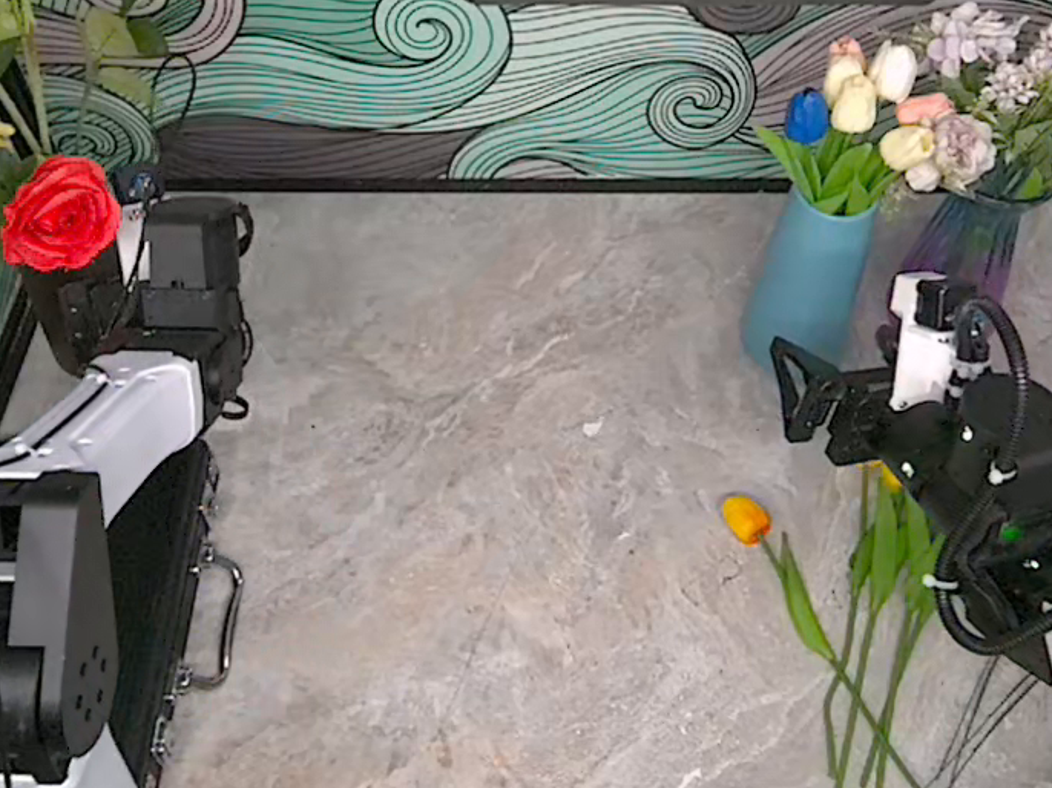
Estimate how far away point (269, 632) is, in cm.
91.3
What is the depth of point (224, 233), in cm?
76.8
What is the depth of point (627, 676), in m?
0.885
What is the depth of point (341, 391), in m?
1.066
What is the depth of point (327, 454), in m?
1.021
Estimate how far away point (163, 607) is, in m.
0.862
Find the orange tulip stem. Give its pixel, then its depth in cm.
(746, 520), 95.1 cm
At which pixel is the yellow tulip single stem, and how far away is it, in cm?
(881, 549), 94.2 cm
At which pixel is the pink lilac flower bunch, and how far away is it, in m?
(1019, 103), 0.898 m
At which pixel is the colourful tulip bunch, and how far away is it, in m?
(865, 120), 0.860 m
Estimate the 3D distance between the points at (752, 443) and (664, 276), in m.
0.211
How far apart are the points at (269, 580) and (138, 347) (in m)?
0.324
